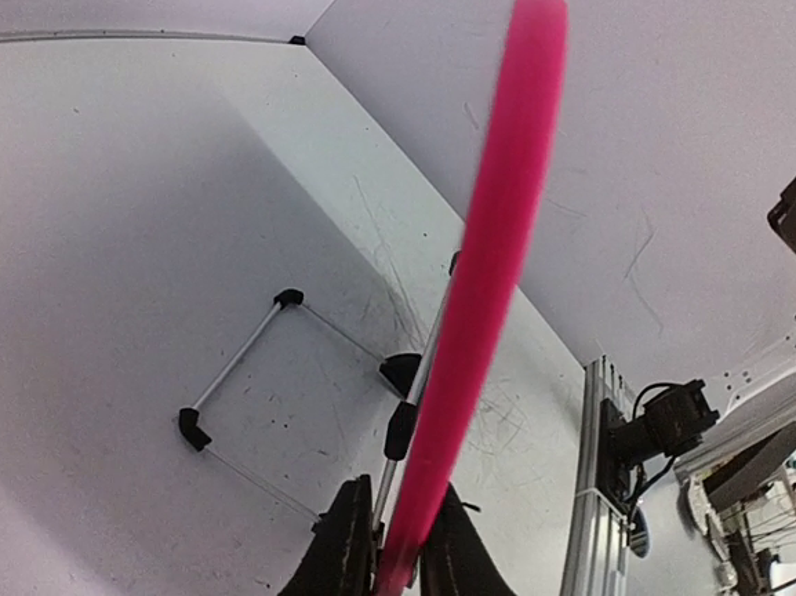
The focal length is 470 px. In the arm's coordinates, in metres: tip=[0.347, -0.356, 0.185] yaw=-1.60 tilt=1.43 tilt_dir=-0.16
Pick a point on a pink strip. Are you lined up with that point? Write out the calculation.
Pink strip: pixel (515, 162)
Going straight down, the gripper lands at: (164, 580)
Offset right in the image ≈ -0.043 m, after correcting for the viewing angle (in raw pixels, the point is right of the landing spot)
Offset up in the image ≈ -0.003 m
Image right, in the arm's axes = (cos(yaw), sin(yaw)) = (cos(-1.60), sin(-1.60)) = (-0.029, -1.000)
Image up, in the arm's axes = (-sin(yaw), cos(yaw)) = (1.000, -0.029)
Move = offset right × image right + offset up × image up = -0.043 × (-0.029, -1.000) + (-0.003) × (1.000, -0.029) = (-0.002, 0.043) m
New position = tip + move = (0.347, -0.356) + (-0.002, 0.043) = (0.345, -0.313) m
Distance to move = √((-0.002)² + 0.043²) = 0.043 m
Lined up (within 0.02 m)? 0.043 ≥ 0.02, so no
